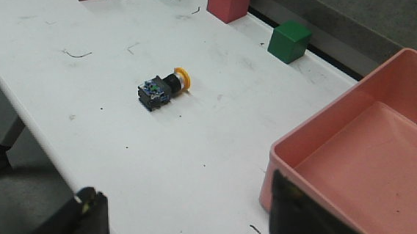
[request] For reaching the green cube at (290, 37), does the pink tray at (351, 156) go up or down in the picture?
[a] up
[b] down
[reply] a
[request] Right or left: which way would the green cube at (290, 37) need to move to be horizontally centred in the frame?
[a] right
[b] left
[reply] b
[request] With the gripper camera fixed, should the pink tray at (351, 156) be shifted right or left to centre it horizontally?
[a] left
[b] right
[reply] a
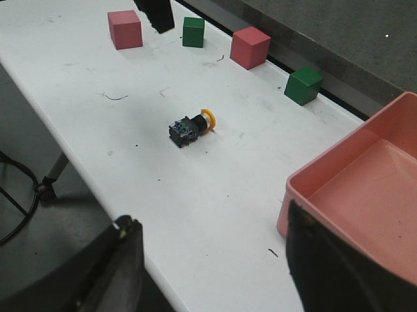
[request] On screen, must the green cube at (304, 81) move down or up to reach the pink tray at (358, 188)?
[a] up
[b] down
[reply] b
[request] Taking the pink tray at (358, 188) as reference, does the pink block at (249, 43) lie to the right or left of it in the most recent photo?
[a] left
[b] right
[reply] a
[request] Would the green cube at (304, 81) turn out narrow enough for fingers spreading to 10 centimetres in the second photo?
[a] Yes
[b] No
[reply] a
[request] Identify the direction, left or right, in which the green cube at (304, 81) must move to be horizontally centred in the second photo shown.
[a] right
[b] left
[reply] b
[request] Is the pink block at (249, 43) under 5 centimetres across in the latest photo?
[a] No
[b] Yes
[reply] a
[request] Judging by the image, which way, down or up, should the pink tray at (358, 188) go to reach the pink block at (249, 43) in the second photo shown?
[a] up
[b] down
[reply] a
